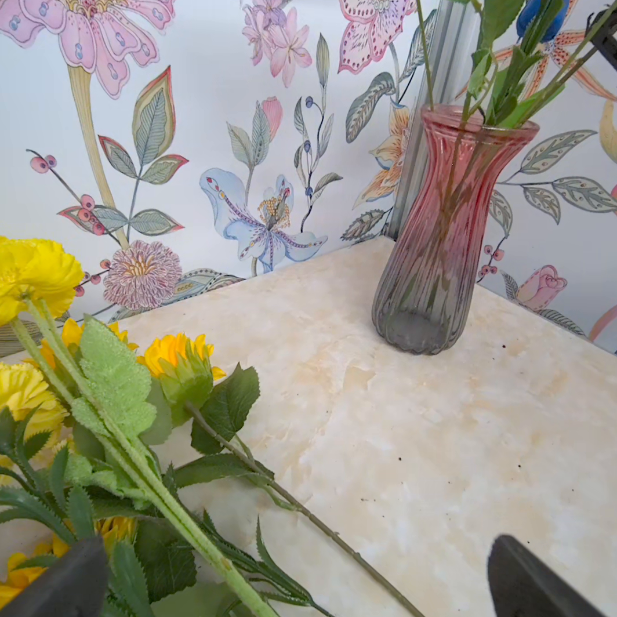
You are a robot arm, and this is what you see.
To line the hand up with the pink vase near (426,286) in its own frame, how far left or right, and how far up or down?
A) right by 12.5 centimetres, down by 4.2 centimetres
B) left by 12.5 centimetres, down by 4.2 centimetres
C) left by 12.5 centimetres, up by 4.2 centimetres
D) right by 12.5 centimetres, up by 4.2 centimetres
A
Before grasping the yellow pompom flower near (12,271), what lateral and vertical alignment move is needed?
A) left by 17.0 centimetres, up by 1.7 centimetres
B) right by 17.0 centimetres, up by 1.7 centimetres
A
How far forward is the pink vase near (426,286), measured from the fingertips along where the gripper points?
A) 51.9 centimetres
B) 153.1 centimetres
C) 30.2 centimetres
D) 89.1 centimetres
C
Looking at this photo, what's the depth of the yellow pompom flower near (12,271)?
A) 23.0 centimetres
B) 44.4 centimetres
A
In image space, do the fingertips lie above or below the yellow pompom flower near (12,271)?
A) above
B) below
B
